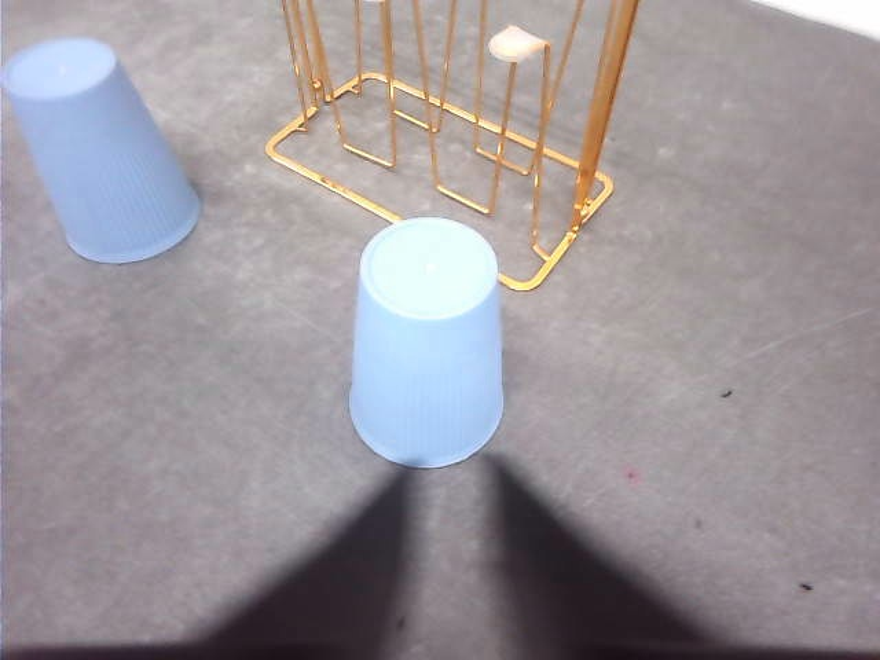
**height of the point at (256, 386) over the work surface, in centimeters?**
It's 0.0 cm up.

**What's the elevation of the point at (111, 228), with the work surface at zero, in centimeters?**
Its height is 2.6 cm.

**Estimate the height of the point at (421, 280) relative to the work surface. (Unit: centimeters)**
Its height is 10.6 cm.

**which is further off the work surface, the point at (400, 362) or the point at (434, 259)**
It's the point at (434, 259).

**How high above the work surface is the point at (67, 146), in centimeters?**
It's 7.9 cm up.

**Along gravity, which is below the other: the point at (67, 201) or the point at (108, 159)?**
It's the point at (67, 201).

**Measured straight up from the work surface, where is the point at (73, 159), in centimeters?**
Its height is 7.1 cm.

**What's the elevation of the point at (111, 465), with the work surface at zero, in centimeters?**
It's 0.0 cm up.

